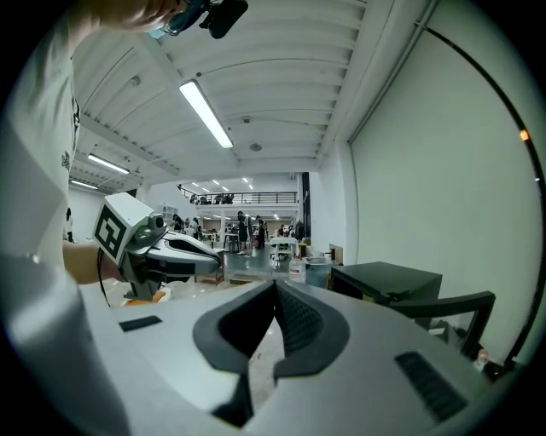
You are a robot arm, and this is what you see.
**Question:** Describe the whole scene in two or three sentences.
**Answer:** A wide fisheye view looks out over a gripper with dark, textured jaws into a large indoor workspace with white walls and a white ceiling. On the left, a person is close to the camera, near another gripper-like device that has a black-and-white marker on it. In the background, several people stand among tables below an upper level with a railing.

**Question:** the depth at point [207, 170]? No need to be exact. Spell it out.
**Answer:** Three hundred one centimetres

**Question:** which one closer to camera, point [362, 149] or the point located at [389, 280]?
**Answer:** The point located at [389, 280]

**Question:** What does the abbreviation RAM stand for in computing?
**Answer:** Random access memory

**Question:** Say how far point [362, 149] is from the point located at [389, 280]. No need to be exact. Spell it out.
**Answer:** One hundred sixty-eight centimetres

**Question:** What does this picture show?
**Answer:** It shows a fisheye view from a gripper in a bright, white indoor workspace, with a person and a second device close by on the left and more people in the distance.

**Question:** Work out how much farther point [322, 157] lies from the camera than point [284, 105] does. No need to be exact. Spell it out.
**Answer:** Ninety-nine centimetres

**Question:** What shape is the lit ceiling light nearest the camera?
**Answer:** A long, thin rectangle

